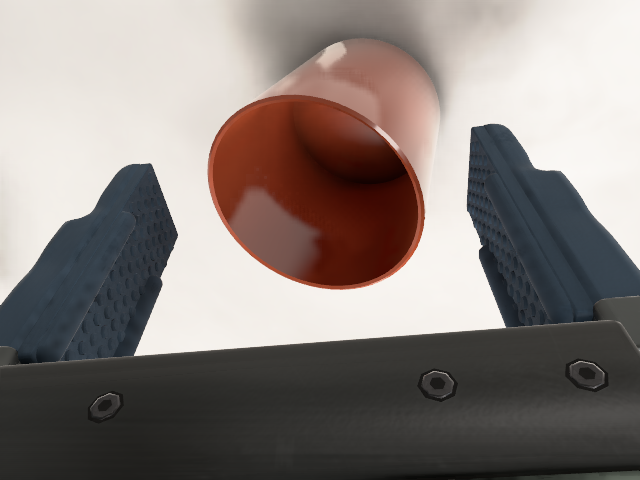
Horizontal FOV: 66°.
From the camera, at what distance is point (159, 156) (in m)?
0.27

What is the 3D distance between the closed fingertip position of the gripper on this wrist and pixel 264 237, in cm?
4.8

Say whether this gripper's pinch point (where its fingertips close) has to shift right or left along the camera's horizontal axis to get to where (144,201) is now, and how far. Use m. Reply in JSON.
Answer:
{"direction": "left", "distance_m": 0.048}

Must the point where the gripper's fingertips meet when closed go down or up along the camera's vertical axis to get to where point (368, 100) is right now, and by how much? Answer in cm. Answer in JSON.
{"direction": "up", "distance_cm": 2.5}

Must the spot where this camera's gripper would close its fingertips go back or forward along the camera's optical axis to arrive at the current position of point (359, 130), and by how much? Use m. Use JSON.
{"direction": "forward", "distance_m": 0.062}

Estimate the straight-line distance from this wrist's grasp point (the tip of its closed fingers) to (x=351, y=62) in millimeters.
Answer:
48

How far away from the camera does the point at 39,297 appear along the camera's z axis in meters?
0.10

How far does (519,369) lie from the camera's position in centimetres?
6.1

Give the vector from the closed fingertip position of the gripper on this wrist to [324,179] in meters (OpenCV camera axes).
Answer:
(0.004, -0.011, 0.076)

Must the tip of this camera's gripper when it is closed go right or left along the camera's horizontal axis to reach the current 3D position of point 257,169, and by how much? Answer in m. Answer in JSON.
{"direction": "left", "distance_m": 0.023}

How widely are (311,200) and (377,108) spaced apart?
0.08 m

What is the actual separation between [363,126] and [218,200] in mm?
75

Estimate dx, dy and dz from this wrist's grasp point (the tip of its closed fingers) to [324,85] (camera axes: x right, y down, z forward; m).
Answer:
(0.004, -0.029, -0.005)

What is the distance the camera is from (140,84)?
0.25 m

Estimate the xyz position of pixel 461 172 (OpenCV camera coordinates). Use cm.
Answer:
(6.4, -3.1, 22.1)

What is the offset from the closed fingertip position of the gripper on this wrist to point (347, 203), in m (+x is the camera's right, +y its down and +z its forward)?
(0.015, 0.001, 0.068)

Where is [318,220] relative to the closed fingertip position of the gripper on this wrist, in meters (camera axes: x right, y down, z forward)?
(0.002, 0.009, 0.058)

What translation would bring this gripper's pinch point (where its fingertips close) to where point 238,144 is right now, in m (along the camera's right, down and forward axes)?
(-0.028, -0.018, 0.027)

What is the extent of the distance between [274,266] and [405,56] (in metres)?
0.10

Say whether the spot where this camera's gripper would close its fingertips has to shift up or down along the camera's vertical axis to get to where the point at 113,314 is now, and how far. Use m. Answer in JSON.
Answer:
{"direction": "down", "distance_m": 0.035}
